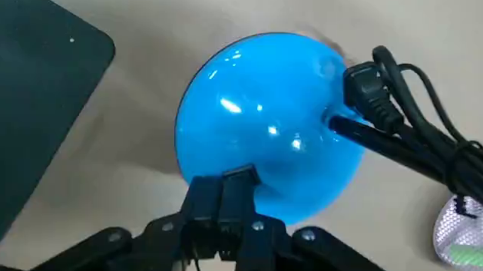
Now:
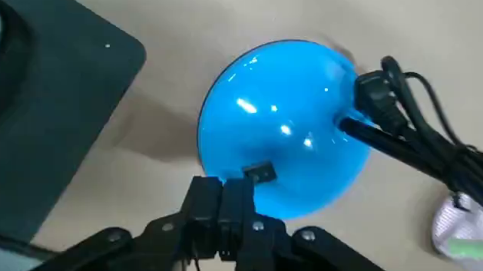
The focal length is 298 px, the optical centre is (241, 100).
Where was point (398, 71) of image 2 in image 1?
[392, 62]
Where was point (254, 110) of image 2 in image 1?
[237, 109]
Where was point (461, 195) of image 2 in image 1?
[464, 198]
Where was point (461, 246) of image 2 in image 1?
[463, 252]
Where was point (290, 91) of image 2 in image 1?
[275, 88]
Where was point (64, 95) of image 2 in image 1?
[24, 95]
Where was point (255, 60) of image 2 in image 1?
[238, 55]
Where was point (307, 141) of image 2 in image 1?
[295, 142]
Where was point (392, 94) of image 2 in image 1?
[386, 87]
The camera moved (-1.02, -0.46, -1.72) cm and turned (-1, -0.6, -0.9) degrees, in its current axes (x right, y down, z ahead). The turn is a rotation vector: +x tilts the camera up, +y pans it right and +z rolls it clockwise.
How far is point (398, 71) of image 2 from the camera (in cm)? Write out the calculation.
Same point in image 1: (392, 62)
Lens distortion: small
Without the rotation = (392, 62) rotated by (1, 0.6, 0.9) degrees = (397, 59)
Disparity in y = 59 - 71 = -12 px
Pixels from centre = 59 - 100 = -41 px
Depth = (focal length * move down - pixels from centre * move ahead) / disparity = (298 * (-0.46) - (-41) * (-1.72)) / (-12) = (-137.08 - 70.52) / (-12) = -207.6 / (-12) = 17.3 cm
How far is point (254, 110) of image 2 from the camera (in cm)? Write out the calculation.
Same point in image 1: (237, 109)
Lens distortion: small
Without the rotation = (237, 109) rotated by (1, 0.6, 0.9) degrees = (240, 104)
Disparity in x = 240 - 254 = -14 px
Pixels from centre = 240 - 241 = -1 px
Depth = (focal length * move right - pixels from centre * move ahead) / disparity = (298 * (-1.02) - (-1) * (-1.72)) / (-14) = (-303.96 - 1.72) / (-14) = -305.68 / (-14) = 21.8 cm
